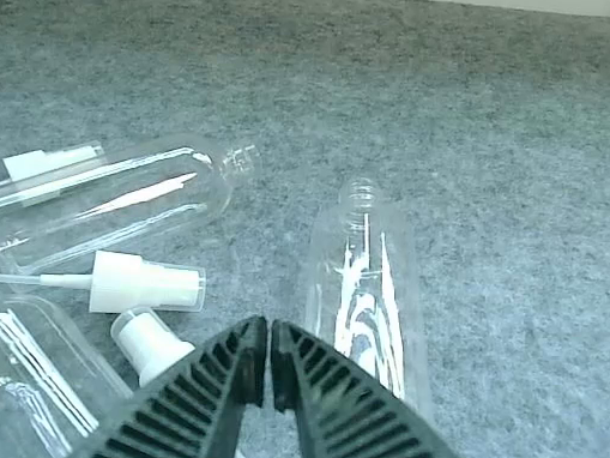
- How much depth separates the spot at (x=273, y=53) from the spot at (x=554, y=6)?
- Around 0.059 metres deeper.
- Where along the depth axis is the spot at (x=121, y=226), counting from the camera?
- That's 0.243 metres.
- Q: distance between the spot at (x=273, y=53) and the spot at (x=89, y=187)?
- roughly 0.151 metres
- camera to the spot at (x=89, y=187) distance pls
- 0.258 metres, roughly.
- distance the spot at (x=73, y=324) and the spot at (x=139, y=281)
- ~0.034 metres
